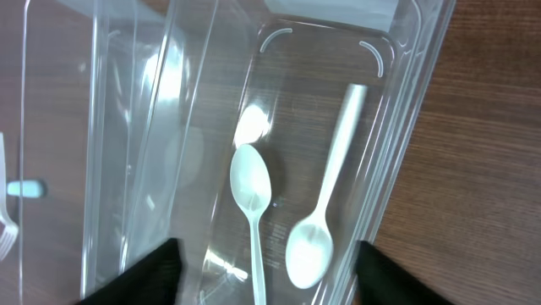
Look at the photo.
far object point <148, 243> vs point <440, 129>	point <148, 243>
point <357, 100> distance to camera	21.3 cm
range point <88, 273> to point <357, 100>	35.4 cm
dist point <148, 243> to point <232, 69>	20.0 cm
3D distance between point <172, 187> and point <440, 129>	24.2 cm
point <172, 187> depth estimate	27.6 cm
